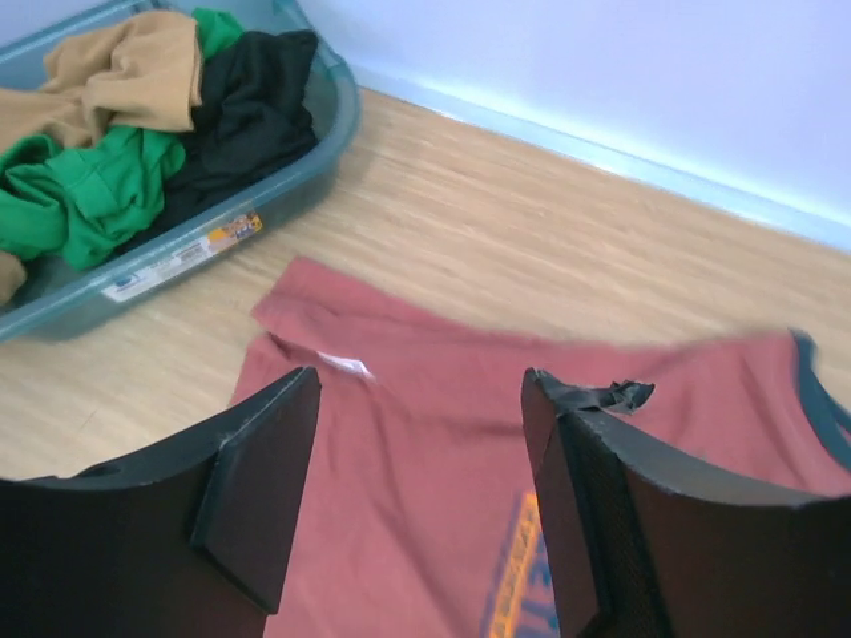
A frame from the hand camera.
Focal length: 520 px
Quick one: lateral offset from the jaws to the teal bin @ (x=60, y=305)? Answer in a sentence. Compared with the fingertips, the teal bin sits off to the side by 254 mm to the left.
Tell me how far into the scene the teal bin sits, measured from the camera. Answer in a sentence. From the look of it, the teal bin is 359 mm from the camera.
